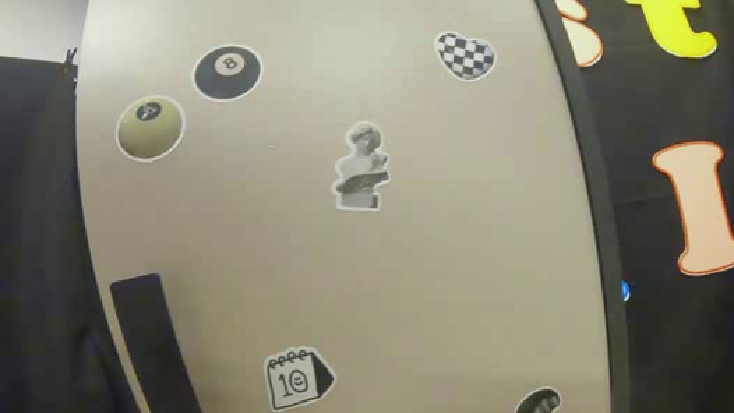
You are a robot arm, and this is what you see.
the spot at pixel 695,4 distance from lens (millimetres) = 803
depth reading for the spot at pixel 355,385 (millimetres) = 265
viewer distance to the spot at pixel 497,136 (millimetres) = 304
distance between the spot at pixel 497,136 and the spot at pixel 473,177 (millimetres) = 40
